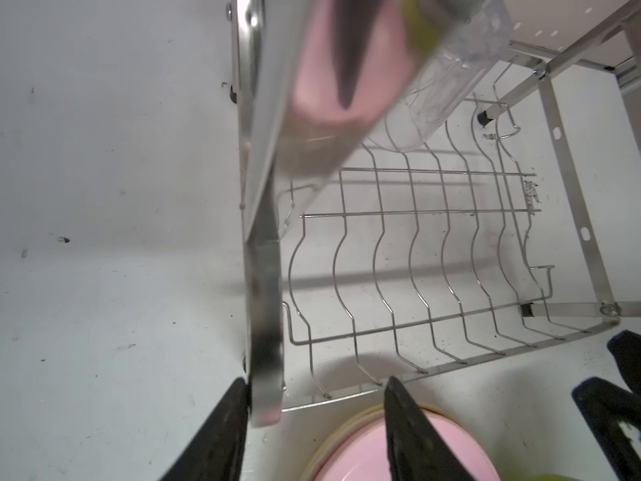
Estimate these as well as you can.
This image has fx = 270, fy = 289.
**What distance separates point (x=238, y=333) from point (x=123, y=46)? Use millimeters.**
254 millimeters

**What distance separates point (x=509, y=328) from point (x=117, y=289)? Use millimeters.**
380 millimeters

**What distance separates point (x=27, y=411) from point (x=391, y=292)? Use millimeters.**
278 millimeters

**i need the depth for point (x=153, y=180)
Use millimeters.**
220 millimeters

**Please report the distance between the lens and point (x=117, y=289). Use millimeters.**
200 millimeters

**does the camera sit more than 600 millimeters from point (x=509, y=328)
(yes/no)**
no

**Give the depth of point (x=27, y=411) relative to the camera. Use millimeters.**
174 millimeters

